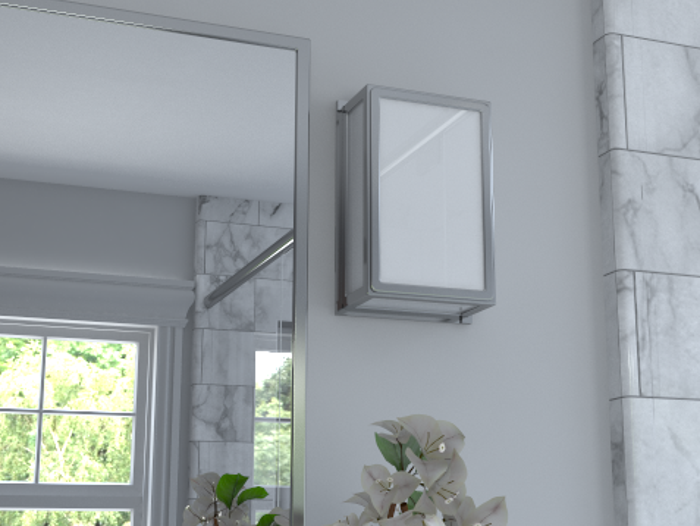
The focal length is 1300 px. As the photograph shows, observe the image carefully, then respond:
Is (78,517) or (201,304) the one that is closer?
(78,517)

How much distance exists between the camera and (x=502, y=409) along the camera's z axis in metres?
1.58

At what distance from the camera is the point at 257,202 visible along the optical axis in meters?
1.50

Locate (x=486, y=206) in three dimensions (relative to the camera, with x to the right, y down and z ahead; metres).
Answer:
(0.16, -0.07, 1.53)

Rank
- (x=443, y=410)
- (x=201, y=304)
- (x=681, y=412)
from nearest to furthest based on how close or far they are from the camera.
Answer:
(x=201, y=304), (x=443, y=410), (x=681, y=412)

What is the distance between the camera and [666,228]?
5247 millimetres

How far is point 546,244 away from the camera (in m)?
1.66

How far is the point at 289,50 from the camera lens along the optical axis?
61.5 inches

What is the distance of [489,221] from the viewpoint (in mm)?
1530

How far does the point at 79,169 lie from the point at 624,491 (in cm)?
75

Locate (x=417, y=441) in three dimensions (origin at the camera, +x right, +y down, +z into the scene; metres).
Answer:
(0.06, 0.15, 1.10)

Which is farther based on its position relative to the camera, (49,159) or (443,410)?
(443,410)

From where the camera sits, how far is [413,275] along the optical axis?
1483 millimetres

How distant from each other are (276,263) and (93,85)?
284 mm

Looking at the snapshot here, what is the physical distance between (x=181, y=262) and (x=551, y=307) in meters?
0.48

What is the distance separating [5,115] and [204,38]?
9.7 inches

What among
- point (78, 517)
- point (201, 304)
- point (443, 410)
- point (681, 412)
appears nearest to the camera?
point (78, 517)

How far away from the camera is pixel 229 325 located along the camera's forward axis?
1.46m

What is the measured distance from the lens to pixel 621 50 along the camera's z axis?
5.63ft

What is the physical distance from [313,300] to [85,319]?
0.88 feet

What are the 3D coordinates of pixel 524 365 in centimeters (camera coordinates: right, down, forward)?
(22, 13, 161)

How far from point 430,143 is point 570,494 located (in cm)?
46

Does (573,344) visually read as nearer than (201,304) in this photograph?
No
